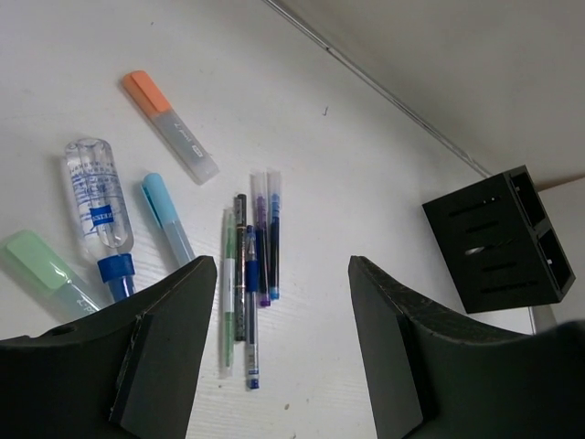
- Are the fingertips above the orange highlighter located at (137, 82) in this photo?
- no
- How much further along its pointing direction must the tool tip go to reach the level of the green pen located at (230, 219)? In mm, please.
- 140 mm
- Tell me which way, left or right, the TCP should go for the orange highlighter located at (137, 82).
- left
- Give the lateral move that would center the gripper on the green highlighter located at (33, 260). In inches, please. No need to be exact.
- 7 in left
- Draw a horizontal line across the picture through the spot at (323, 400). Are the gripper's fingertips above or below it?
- above
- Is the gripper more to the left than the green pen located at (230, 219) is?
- no
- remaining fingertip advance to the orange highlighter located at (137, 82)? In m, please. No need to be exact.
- 0.22 m
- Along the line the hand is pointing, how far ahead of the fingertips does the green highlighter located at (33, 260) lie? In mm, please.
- 48 mm
